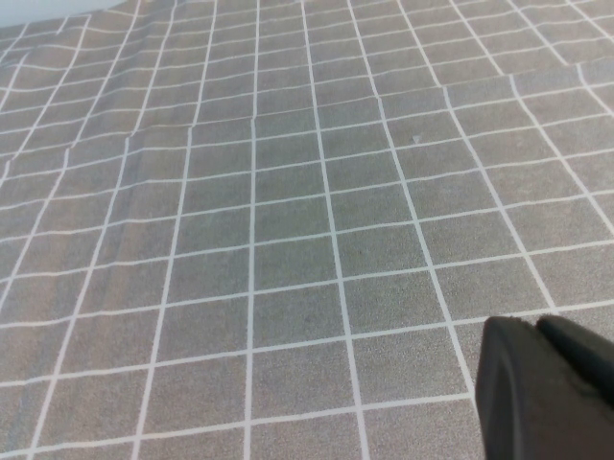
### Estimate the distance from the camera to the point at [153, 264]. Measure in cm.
36.6 centimetres

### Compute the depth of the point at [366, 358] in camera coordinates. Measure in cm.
29.4 centimetres

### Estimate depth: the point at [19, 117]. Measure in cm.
53.8 centimetres

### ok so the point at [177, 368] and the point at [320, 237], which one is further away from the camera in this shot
the point at [320, 237]

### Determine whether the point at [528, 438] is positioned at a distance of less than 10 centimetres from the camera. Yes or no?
yes

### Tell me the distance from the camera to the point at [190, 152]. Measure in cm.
45.6 centimetres

